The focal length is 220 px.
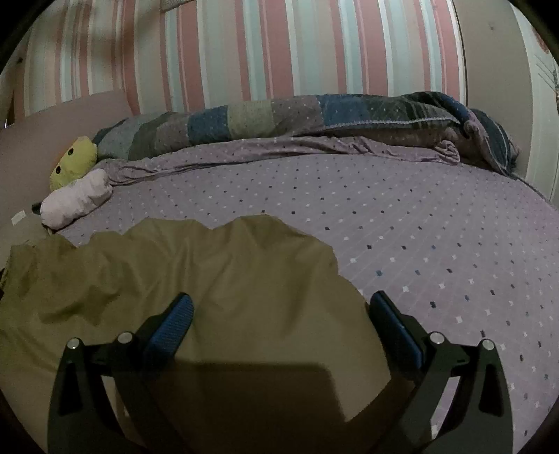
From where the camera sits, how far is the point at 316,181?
46.5 centimetres

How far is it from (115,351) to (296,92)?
48.63 inches

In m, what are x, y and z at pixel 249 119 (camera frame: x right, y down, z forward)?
(-0.098, -0.378, 0.654)

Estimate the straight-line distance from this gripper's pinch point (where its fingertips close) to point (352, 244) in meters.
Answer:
0.17

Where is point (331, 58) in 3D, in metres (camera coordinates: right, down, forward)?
(0.279, -0.917, 0.842)

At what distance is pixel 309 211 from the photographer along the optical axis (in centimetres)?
35.7

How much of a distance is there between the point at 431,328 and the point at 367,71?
4.022ft

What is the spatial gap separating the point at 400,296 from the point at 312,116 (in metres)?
0.62

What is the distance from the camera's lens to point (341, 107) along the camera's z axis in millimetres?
603

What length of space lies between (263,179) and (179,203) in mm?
203

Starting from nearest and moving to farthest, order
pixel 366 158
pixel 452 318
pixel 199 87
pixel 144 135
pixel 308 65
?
pixel 452 318 < pixel 366 158 < pixel 144 135 < pixel 308 65 < pixel 199 87

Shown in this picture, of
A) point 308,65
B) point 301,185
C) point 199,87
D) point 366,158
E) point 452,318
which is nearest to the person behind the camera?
point 452,318

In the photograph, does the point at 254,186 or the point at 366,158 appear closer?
the point at 254,186

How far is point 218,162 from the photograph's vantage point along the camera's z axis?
2.057 ft

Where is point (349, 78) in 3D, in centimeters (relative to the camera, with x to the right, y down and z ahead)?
(38.2, -81.9, 89.5)

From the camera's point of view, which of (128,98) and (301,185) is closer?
(301,185)

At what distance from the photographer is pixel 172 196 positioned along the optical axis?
1.574 feet

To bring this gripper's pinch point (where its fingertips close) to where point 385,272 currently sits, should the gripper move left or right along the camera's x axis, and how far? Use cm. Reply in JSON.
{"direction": "right", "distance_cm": 12.1}

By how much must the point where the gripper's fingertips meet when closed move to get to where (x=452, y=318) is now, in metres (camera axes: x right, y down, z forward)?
(0.177, 0.053, 0.022)

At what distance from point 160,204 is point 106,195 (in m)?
0.30

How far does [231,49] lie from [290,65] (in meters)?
0.35

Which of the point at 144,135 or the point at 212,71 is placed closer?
the point at 144,135

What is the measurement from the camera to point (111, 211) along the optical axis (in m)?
0.47

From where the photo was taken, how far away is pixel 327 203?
377mm

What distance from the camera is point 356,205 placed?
363 millimetres

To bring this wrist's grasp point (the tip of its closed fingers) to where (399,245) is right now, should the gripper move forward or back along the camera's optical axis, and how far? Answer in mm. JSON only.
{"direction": "forward", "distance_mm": 129}

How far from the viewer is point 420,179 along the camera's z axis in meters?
0.45
